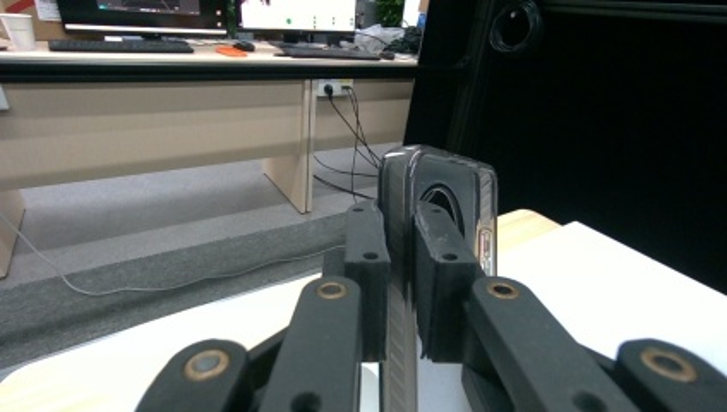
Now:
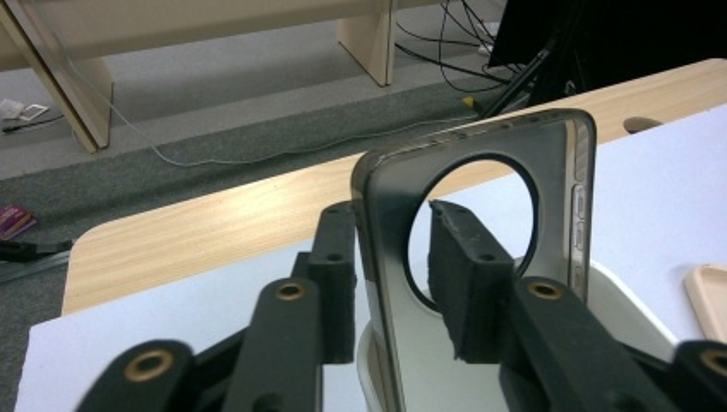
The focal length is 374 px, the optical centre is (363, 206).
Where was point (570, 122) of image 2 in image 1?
moved
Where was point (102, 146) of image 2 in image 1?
[0, 277]
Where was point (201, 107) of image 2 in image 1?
[122, 234]
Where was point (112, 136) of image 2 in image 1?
[13, 265]
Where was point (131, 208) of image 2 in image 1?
[22, 346]
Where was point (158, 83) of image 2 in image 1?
[77, 210]
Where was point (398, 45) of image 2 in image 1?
[317, 177]
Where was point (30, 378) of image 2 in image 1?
out of view
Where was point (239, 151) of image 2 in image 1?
[158, 278]
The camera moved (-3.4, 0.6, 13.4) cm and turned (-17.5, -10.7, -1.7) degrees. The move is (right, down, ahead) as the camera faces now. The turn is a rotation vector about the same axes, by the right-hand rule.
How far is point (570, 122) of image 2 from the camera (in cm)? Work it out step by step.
Match in image 1: it moved, so can't triangulate
Depth by eye: about 11.2 cm
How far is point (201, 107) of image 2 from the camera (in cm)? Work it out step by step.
Match in image 1: (122, 234)
Lens distortion: small
Corrected for the turn = (122, 234) rotated by (17.5, 10.7, 1.7) degrees = (208, 115)
Disparity in y = 115 - 107 = 8 px, too small to triangulate
Depth by eye: about 162.0 cm
